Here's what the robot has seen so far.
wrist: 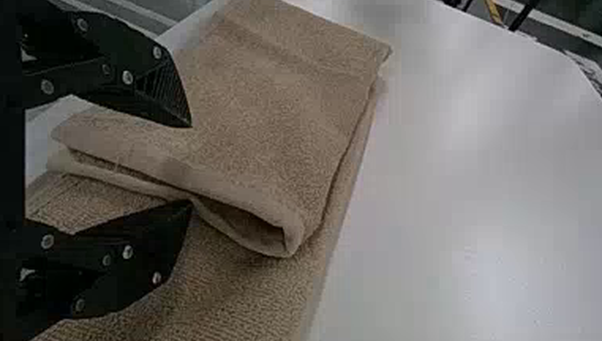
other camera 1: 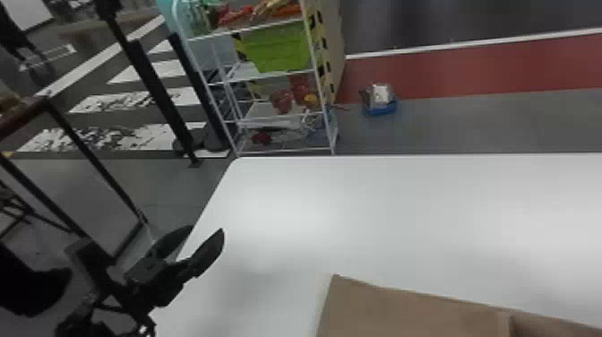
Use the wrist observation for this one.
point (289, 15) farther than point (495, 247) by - 14.1 cm
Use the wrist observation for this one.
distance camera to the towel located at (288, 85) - 31.2 cm
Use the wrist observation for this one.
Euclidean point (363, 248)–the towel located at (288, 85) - 16.3 cm
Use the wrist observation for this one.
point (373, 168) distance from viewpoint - 28.2 cm
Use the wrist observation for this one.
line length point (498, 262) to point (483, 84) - 29.3 cm
